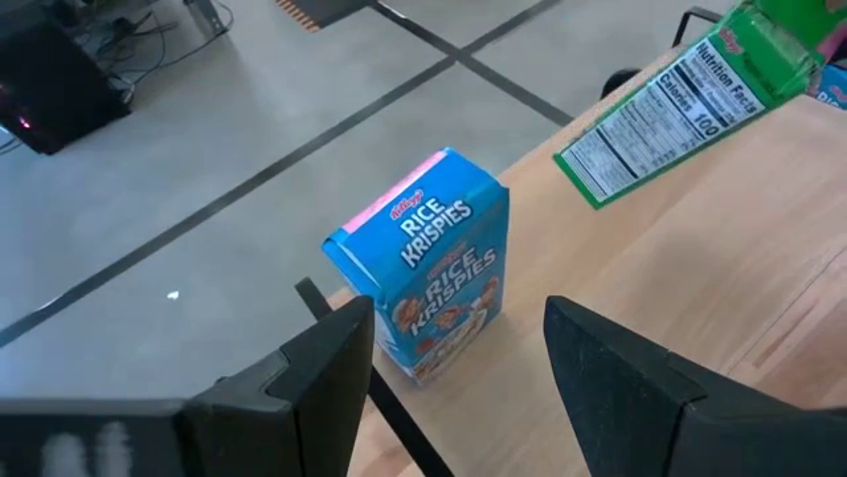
> From the fingertips, how far forward (along the gripper axis) is the blue cereal box seen at <416, 252>?
(A) 5.6 cm (B) 1.7 cm (C) 10.1 cm (D) 3.1 cm
A
> How far should you strafe to line up with the blue cereal box seen at <416, 252>, in centimeters?
Left 1.4 cm
